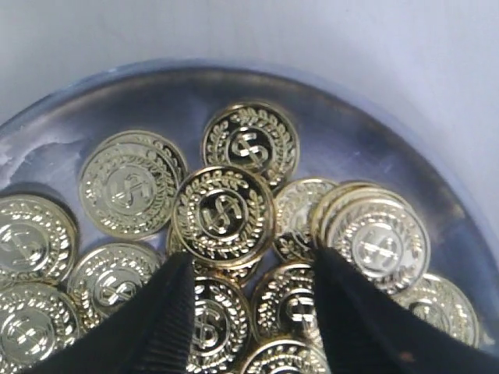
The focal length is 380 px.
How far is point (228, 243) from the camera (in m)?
0.13
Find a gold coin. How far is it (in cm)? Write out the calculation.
Position in the image: (222, 220)
Opposite edges: (173, 216), (274, 216)
Apparent size = 274 − 173 = 101 px
True size ≈ 3.4 cm
Depth = focal length × true size / apparent size = 380 × 3.4 / 101 = 12.8 cm
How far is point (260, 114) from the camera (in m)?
0.13
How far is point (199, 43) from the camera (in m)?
0.14
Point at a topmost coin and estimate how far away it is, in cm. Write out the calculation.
Position in the image: (250, 136)
Opposite edges: (208, 124), (298, 157)
Apparent size = √((298 − 208)² + (157 − 124)²) = 96 px
True size ≈ 3.3 cm
Depth = focal length × true size / apparent size = 380 × 3.3 / 96 = 13.1 cm
